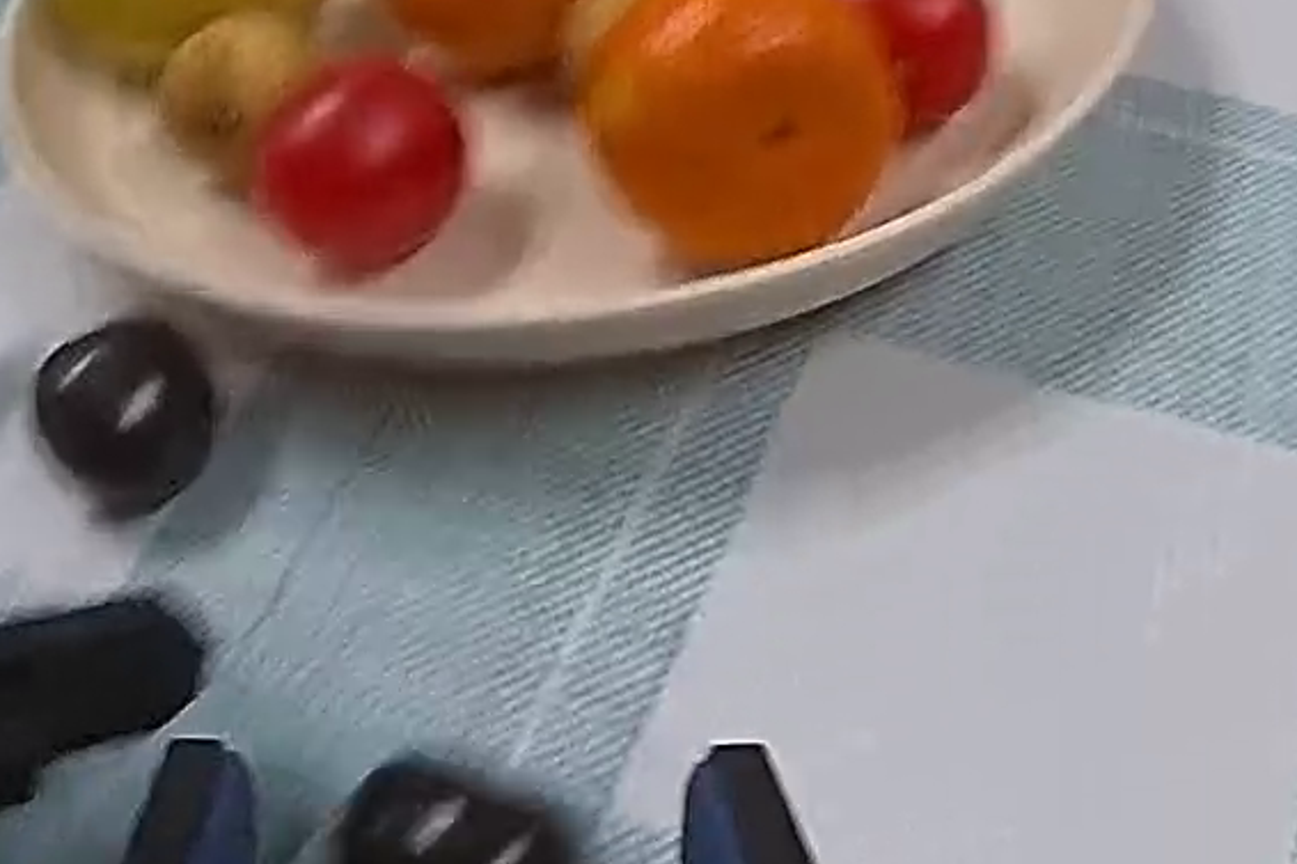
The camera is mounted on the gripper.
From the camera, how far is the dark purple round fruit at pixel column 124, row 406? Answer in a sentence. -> From the lens, the dark purple round fruit at pixel column 124, row 406 is about 18.0 cm away.
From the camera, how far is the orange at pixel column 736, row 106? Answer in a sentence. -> From the lens, the orange at pixel column 736, row 106 is about 16.9 cm away.
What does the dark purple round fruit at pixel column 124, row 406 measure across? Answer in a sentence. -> A grasp on the dark purple round fruit at pixel column 124, row 406 requires a jaw opening of about 2.4 cm.
